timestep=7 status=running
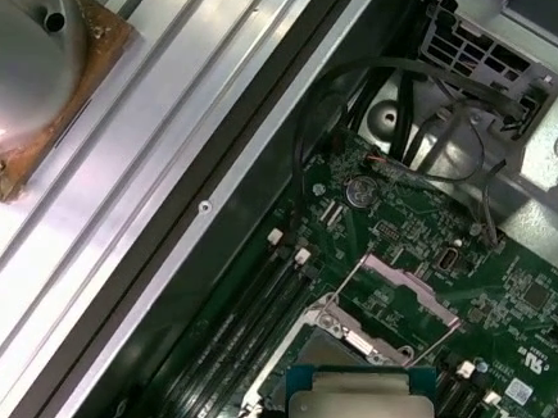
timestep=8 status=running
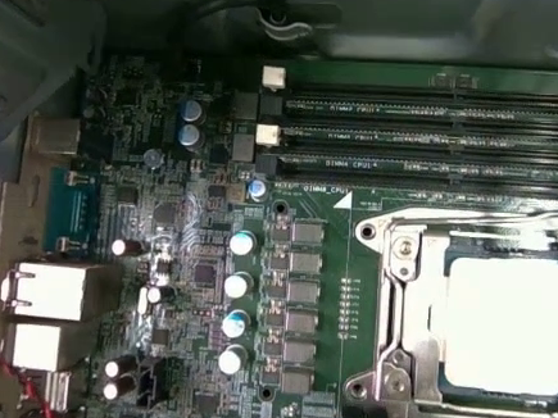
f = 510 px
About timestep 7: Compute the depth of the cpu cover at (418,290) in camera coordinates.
31.8 cm
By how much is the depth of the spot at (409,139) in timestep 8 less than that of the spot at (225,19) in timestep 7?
15.1 cm
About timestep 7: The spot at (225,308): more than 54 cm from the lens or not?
nope
